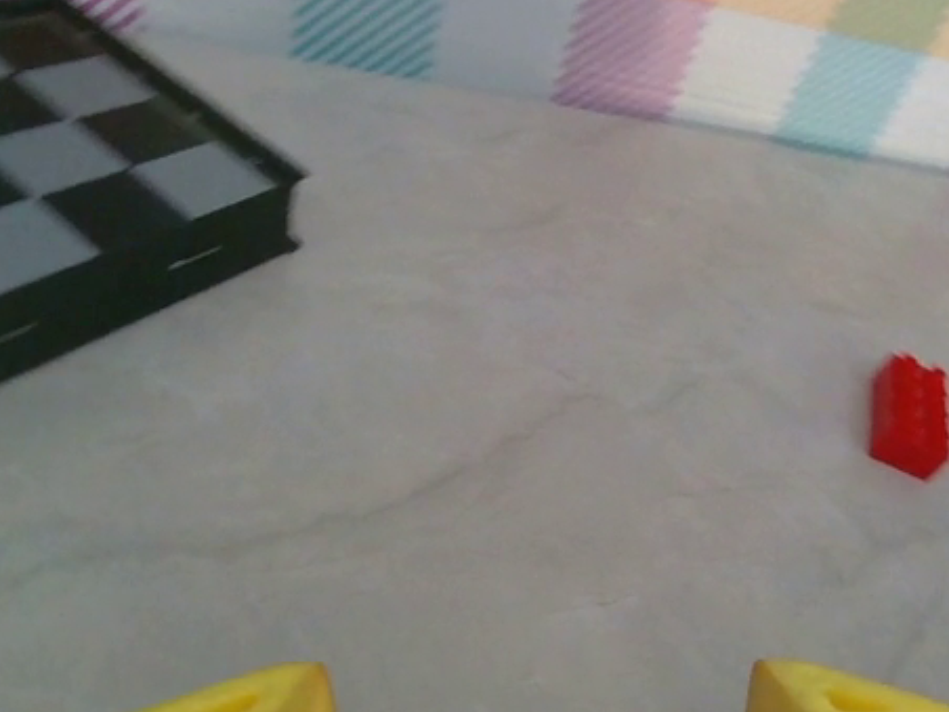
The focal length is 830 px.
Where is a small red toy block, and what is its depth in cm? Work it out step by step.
Pixel: (912, 423)
Edge pixels: (871, 416), (946, 419)
Size in pixels = sqrt((946 - 871)^2 + (419 - 416)^2) = 75 px
True size: about 3.5 cm
Distance = focal length * true size / size in pixels = 830 * 3.5 / 75 = 38.7 cm
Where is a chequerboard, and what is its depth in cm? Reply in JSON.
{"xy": [64, 192], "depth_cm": 31.4}
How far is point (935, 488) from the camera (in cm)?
39.5
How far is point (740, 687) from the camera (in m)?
0.294
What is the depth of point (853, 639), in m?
0.321
